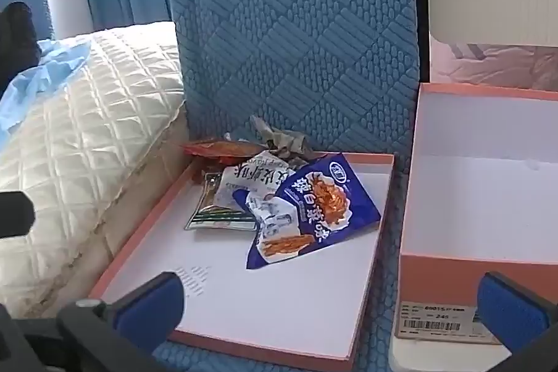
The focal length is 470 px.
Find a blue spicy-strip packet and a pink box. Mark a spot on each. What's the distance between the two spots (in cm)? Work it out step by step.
Blue spicy-strip packet: at (322, 204), depth ≈ 61.8 cm
Pink box: at (545, 190), depth ≈ 62.3 cm
Difference in the image plane ≈ 32.0 cm
Depth difference = 62.3 − 61.8 = 0.5 cm
Total distance = √(difference in the image plane² + depth difference²) = √(32.0² + 0.5²) = 32.0 cm
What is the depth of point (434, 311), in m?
0.413
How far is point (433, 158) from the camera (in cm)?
68.4
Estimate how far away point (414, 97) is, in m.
0.644
